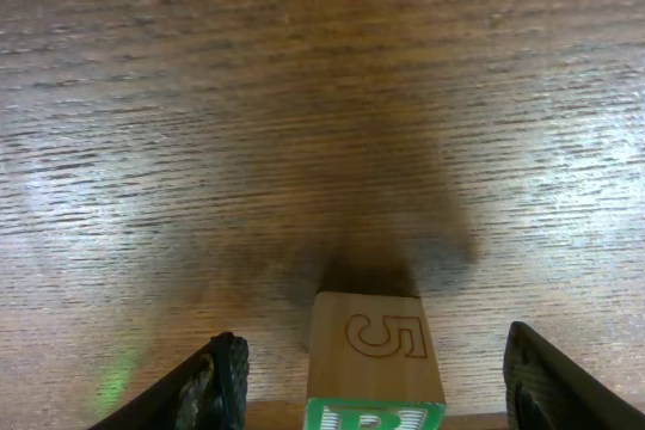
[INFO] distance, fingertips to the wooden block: 1.1 cm.
